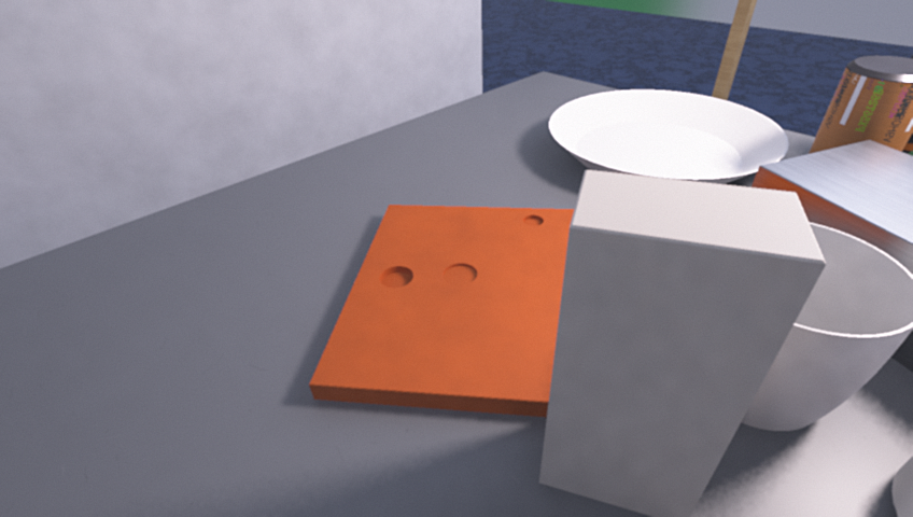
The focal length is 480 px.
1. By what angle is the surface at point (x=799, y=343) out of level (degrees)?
90
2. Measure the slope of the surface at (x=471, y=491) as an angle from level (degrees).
0
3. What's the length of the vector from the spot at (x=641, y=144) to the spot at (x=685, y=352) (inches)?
18
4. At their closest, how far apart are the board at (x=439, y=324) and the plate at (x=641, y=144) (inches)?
2
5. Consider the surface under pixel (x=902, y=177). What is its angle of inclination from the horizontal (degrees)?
0
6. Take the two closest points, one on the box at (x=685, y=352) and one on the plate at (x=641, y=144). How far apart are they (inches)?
10
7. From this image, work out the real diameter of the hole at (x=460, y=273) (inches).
1
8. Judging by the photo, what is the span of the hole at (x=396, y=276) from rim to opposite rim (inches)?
1
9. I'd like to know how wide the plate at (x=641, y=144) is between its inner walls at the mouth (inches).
10
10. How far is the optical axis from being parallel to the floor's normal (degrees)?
53
